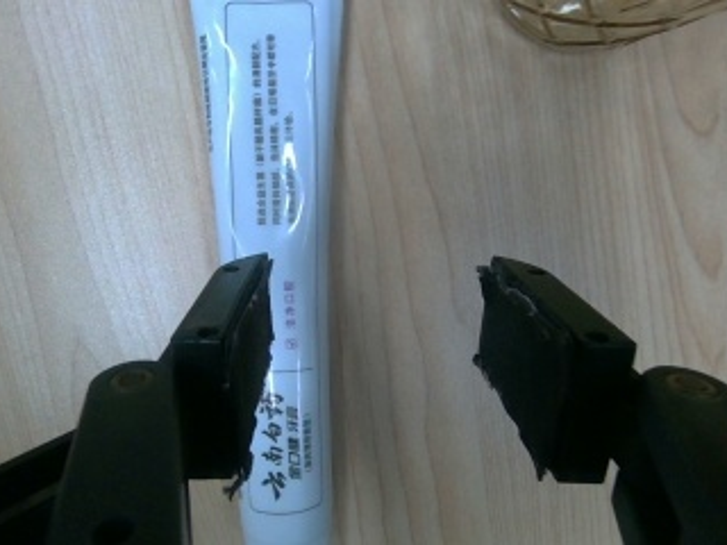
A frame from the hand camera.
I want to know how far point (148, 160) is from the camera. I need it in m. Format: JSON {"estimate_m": 0.150}
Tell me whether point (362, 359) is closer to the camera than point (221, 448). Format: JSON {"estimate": false}
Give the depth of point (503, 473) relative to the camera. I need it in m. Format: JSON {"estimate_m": 0.189}
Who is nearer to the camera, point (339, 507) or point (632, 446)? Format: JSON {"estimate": "point (632, 446)"}
